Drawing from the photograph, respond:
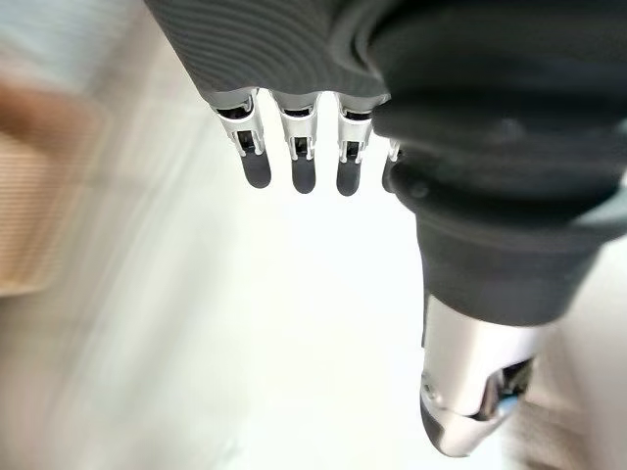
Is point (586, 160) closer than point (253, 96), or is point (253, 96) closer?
point (586, 160)

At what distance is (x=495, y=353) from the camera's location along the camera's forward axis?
2.74 inches

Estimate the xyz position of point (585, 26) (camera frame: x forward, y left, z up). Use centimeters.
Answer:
(3.5, -3.2, 2.6)

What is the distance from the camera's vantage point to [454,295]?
68mm

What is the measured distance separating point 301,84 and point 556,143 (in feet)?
0.189

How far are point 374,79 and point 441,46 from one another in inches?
1.00

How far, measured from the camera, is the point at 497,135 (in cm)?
4.6

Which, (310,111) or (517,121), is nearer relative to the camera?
(517,121)

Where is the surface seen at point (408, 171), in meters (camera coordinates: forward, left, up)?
(0.063, -0.019, 0.016)

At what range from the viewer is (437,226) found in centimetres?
6.2

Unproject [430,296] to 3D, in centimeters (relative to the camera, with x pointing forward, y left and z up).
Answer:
(7.4, -2.7, -1.1)

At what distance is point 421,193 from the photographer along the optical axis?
0.061 m

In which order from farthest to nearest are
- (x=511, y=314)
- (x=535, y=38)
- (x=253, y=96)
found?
(x=253, y=96) > (x=511, y=314) > (x=535, y=38)

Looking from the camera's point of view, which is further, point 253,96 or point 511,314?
point 253,96

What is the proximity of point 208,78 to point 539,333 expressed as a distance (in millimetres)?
103

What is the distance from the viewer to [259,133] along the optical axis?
0.155 metres

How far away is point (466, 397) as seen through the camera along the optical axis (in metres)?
0.078

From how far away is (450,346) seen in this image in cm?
7.5

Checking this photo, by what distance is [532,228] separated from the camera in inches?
1.98

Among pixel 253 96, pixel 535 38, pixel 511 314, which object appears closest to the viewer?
pixel 535 38

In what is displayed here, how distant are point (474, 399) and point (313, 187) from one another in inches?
5.79

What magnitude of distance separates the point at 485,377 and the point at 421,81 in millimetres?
67

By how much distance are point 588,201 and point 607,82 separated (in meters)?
0.018
